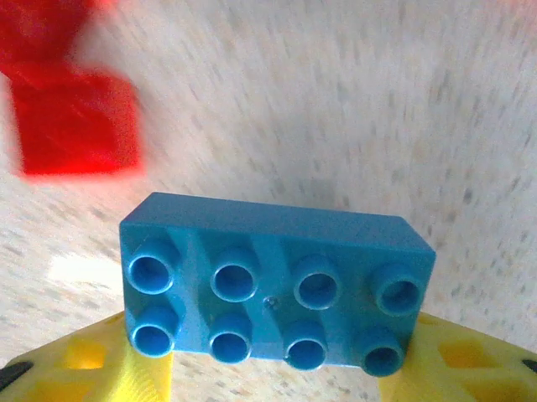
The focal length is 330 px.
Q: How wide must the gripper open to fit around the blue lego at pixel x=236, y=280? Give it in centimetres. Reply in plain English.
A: The span of the blue lego at pixel x=236, y=280 from edge to edge is 3.6 cm.
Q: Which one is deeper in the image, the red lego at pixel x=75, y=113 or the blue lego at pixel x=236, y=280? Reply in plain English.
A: Checking the blue lego at pixel x=236, y=280 against the red lego at pixel x=75, y=113, the farther from the camera turns out to be the red lego.
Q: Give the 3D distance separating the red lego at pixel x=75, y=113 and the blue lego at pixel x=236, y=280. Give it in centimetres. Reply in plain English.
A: The straight-line distance between the red lego at pixel x=75, y=113 and the blue lego at pixel x=236, y=280 is 7.1 cm.
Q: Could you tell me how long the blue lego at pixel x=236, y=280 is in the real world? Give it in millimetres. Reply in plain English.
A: Tip to tip, the blue lego at pixel x=236, y=280 measures about 61 mm.
